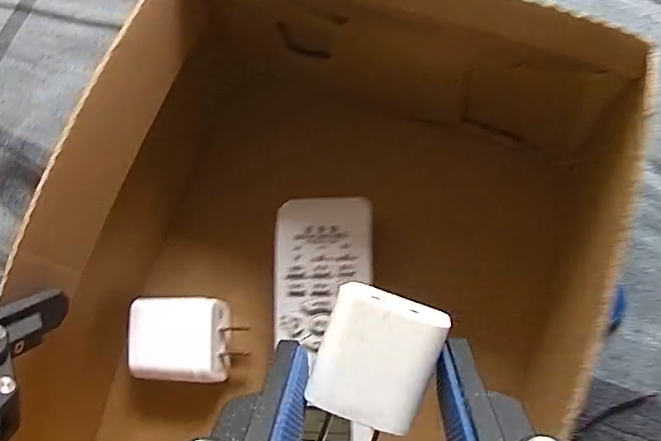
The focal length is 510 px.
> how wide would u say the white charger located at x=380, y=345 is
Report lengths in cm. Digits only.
2.6
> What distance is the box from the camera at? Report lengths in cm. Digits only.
25.5
